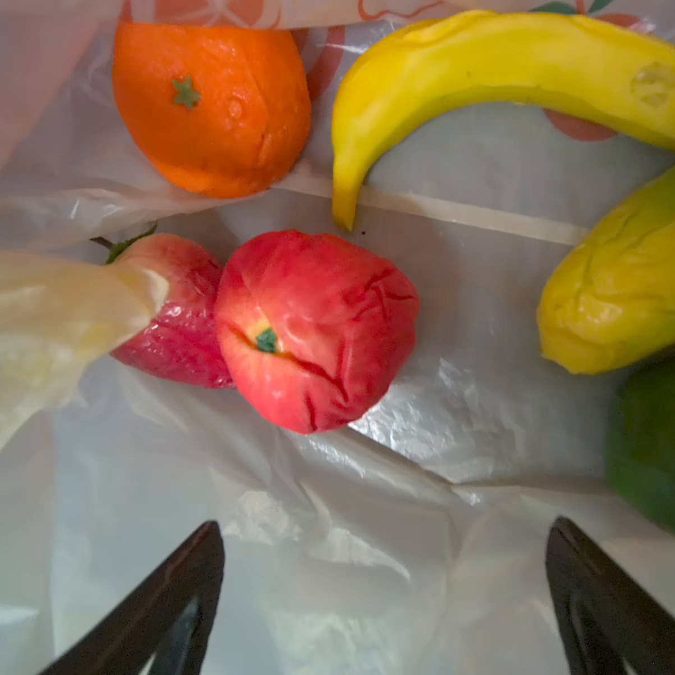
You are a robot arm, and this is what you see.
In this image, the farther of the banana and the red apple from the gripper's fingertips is the banana.
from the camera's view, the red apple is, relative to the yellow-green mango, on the left.
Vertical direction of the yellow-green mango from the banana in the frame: down
